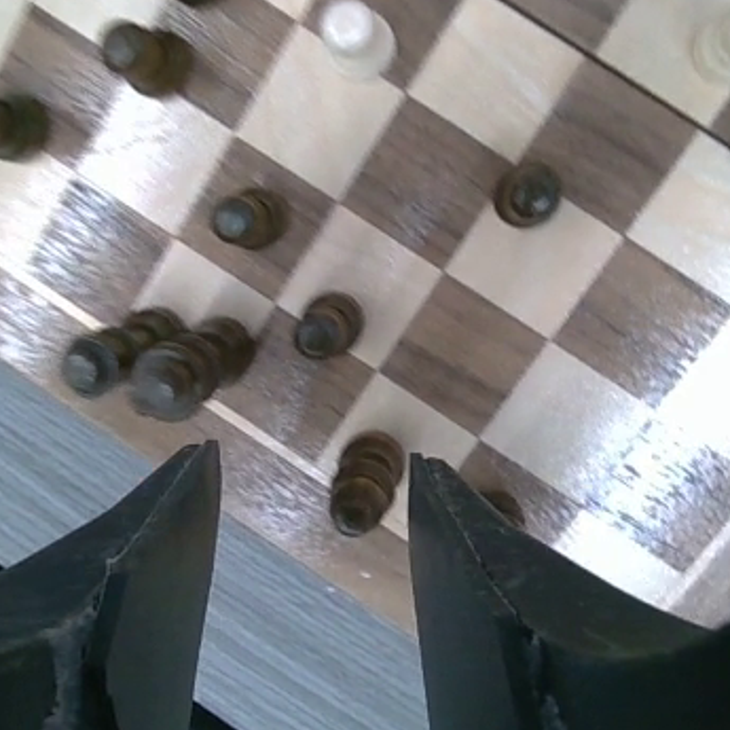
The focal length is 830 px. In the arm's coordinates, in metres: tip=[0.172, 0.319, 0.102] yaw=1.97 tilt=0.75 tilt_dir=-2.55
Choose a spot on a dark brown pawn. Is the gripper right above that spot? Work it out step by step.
Dark brown pawn: at (371, 468)
Spot straight below the gripper: (356, 410)
Gap right in the image ≈ 0.006 m
Gap up in the image ≈ -0.010 m
Image right, in the arm's axes = (cos(yaw), sin(yaw)) = (cos(1.97), sin(1.97)) = (-0.389, 0.921)
Image up, in the arm's axes = (-sin(yaw), cos(yaw)) = (-0.921, -0.389)
Move = gap right × image right + gap up × image up = 0.006 × (-0.389, 0.921) + (-0.010) × (-0.921, -0.389) = (0.007, 0.009) m
New position = tip + move = (0.172, 0.319) + (0.007, 0.009) = (0.179, 0.328) m
Length of the move = √(0.007² + 0.009²) = 0.011 m
Lined up (within 0.02 m)? 0.011 < 0.02, so yes
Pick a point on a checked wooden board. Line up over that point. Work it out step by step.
Checked wooden board: at (591, 362)
Spot straight below the gripper: (356, 410)
Gap right in the image ≈ 0.056 m
Gap up in the image ≈ 0.014 m
Image right, in the arm's axes = (cos(yaw), sin(yaw)) = (cos(1.97), sin(1.97)) = (-0.389, 0.921)
Image up, in the arm's axes = (-sin(yaw), cos(yaw)) = (-0.921, -0.389)
Move = gap right × image right + gap up × image up = 0.056 × (-0.389, 0.921) + 0.014 × (-0.921, -0.389) = (-0.035, 0.046) m
New position = tip + move = (0.172, 0.319) + (-0.035, 0.046) = (0.137, 0.365) m
Length of the move = √((-0.035)² + 0.046²) = 0.058 m
Lined up before the move (within 0.02 m)? 0.058 ≥ 0.02, so no
